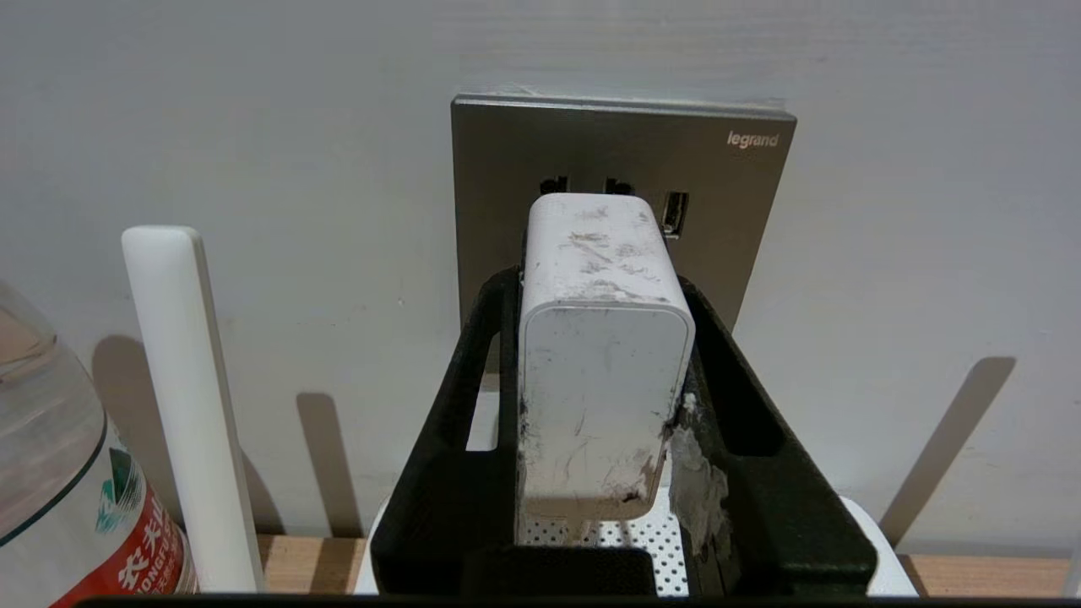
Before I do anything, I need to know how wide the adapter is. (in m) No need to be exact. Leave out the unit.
0.03
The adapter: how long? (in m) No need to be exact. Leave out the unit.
0.07
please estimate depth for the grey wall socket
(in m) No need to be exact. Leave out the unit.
0.14
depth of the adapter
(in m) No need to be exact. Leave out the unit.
0.10
